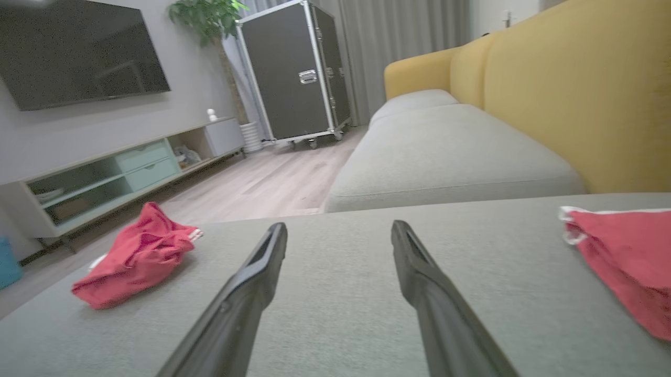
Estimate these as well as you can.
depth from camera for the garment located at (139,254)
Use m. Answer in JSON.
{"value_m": 0.33}
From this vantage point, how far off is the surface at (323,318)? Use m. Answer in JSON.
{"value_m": 0.24}
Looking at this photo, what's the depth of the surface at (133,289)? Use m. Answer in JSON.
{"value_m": 0.32}
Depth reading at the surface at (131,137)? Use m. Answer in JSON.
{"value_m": 2.18}
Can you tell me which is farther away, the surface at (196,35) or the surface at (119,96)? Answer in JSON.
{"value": "surface at (196,35)"}
